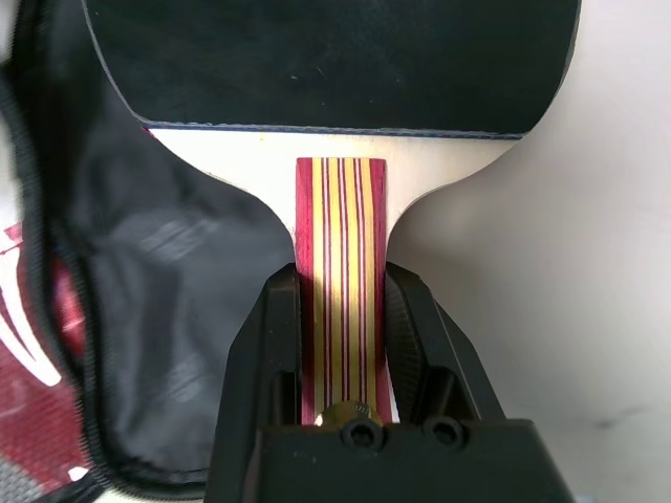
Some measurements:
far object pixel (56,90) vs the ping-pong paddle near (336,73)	Pixel (56,90)
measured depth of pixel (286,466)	0.059 meters
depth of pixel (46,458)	0.195 meters
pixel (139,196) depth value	0.195 meters
